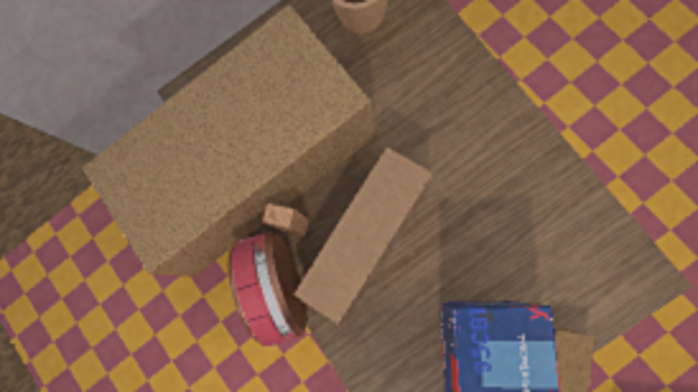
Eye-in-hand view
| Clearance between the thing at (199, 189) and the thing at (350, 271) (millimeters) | 29 mm |
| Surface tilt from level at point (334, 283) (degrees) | 0 degrees |
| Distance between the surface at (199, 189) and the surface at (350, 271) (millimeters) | 126 mm |
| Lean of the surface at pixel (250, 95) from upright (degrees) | 90 degrees |
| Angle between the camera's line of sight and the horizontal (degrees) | 78 degrees |
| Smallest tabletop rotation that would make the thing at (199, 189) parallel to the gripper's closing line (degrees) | 35 degrees |
